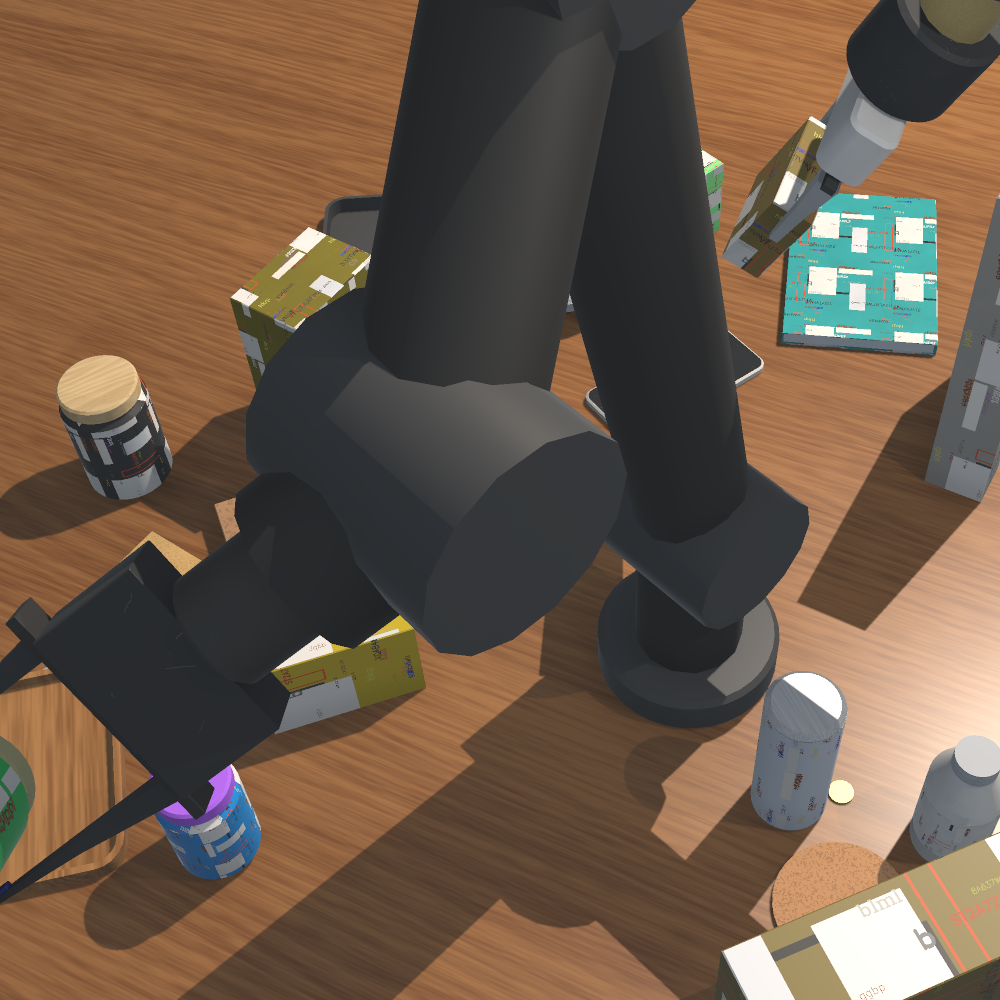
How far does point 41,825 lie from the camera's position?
3.464 feet

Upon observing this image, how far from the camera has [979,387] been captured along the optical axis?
1.098 metres

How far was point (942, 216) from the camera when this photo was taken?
55.37 inches

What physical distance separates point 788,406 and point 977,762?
0.432 m

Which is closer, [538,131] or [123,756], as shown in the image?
[538,131]

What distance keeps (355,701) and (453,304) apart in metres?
0.615

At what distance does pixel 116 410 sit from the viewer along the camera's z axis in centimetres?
116.8

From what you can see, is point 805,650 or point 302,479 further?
point 805,650

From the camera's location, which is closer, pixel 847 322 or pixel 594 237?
pixel 594 237

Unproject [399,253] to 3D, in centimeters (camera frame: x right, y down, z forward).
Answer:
(-3.7, -9.2, 53.8)

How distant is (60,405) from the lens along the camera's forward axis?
3.843ft

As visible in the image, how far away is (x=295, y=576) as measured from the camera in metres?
0.548

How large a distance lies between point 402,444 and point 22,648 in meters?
0.195

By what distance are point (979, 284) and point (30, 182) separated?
99.9 centimetres

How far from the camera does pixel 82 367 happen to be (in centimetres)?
119.4

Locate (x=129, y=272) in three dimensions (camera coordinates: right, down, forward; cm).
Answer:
(-36.8, -22.6, 143.5)

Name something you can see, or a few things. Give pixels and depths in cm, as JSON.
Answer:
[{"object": "can", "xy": [797, 749], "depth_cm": 92.4}, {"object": "bottle", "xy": [958, 798], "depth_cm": 92.9}]

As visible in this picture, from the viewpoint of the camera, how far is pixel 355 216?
1461mm
